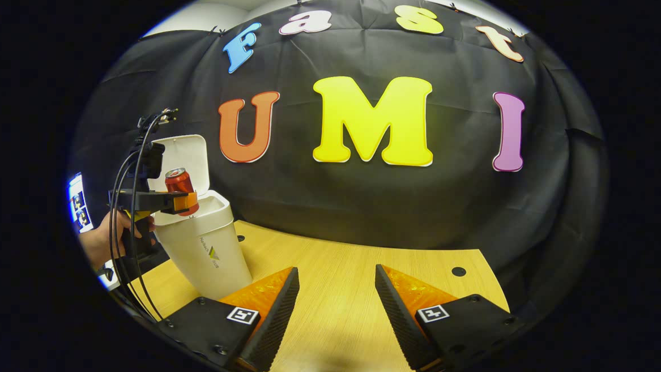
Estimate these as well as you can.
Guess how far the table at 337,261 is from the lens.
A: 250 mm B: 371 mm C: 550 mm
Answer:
C: 550 mm
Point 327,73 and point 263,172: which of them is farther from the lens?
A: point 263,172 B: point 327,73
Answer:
A: point 263,172
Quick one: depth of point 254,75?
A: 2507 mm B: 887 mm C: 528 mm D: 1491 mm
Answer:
C: 528 mm
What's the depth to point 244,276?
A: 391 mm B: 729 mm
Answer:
A: 391 mm
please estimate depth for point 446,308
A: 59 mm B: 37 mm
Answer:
A: 59 mm
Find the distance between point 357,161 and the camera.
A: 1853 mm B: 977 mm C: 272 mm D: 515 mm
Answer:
D: 515 mm
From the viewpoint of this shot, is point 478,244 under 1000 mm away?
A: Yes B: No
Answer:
A: Yes
